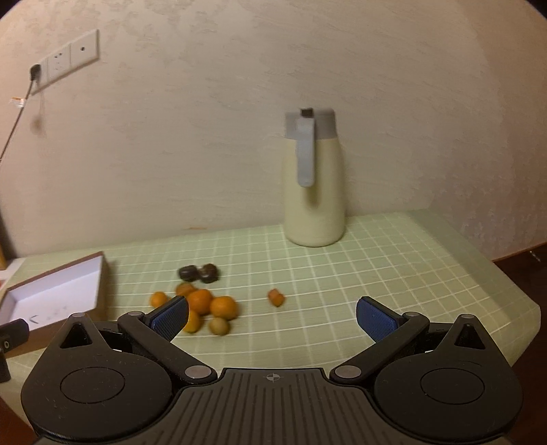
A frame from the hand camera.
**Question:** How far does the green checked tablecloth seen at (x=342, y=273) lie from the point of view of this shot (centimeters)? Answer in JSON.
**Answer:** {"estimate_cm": 43.9}

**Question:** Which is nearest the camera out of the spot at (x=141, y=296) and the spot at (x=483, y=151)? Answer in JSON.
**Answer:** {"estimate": "spot at (x=141, y=296)"}

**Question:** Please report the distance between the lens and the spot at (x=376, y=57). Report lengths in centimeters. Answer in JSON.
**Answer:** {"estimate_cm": 46.0}

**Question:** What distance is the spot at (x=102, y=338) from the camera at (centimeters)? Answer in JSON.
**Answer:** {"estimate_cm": 6.3}

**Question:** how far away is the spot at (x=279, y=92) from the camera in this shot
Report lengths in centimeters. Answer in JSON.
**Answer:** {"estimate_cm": 49.5}

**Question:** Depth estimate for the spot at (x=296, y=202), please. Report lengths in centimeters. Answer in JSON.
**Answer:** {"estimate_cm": 48.2}

